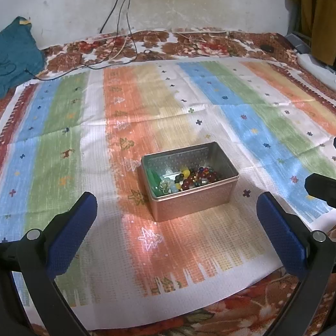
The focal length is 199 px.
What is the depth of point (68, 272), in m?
0.207
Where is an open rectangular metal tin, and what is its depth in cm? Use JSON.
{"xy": [191, 204], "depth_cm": 29.8}
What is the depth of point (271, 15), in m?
1.122
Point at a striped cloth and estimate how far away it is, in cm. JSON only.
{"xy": [140, 107], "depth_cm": 55.8}
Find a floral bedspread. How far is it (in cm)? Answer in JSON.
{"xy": [205, 43], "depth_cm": 102.3}
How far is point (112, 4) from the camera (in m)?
0.891
